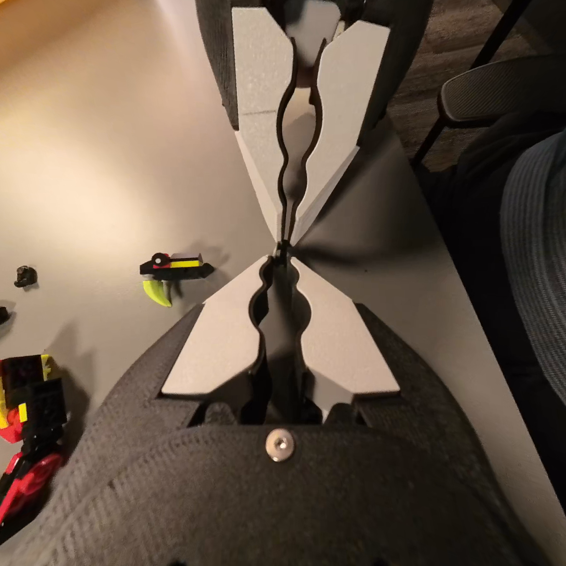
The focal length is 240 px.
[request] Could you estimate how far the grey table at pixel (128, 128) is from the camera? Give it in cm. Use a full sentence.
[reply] In camera coordinates, the grey table at pixel (128, 128) has a depth of 19 centimeters.
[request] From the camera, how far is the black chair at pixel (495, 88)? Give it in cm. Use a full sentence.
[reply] The black chair at pixel (495, 88) sits 28 centimeters from the camera.
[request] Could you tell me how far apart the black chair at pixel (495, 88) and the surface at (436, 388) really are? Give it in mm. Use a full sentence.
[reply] The surface at (436, 388) lies at a distance from the black chair at pixel (495, 88) of about 400 millimeters.
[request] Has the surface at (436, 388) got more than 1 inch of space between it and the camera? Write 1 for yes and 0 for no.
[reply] 1
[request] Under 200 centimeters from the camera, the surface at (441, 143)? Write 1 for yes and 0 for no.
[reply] 1
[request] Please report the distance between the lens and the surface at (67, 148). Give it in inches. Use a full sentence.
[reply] Relative to the camera, the surface at (67, 148) sits at a depth of 7 inches.
